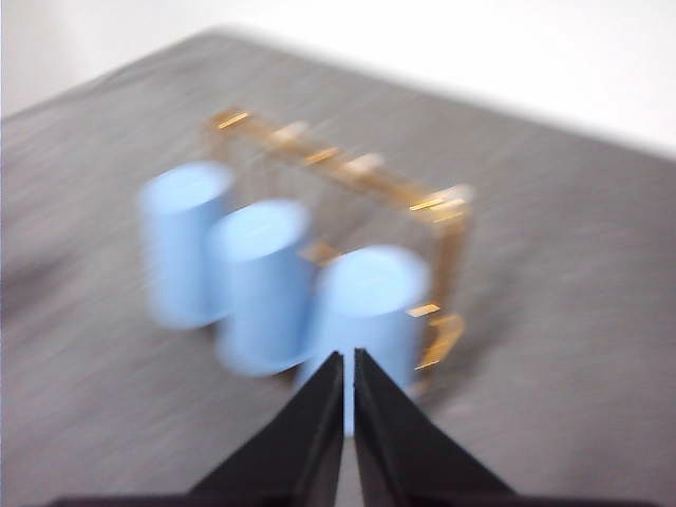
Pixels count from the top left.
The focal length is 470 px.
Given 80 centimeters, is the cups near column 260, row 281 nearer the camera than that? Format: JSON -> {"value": true}
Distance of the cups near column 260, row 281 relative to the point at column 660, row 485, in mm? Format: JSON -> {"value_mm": 317}
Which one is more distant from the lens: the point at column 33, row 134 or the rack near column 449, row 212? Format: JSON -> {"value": "point at column 33, row 134"}
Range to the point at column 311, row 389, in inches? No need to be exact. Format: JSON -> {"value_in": 4}
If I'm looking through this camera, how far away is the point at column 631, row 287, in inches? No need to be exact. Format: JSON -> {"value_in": 18}
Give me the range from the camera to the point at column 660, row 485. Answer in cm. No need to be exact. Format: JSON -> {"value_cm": 34}
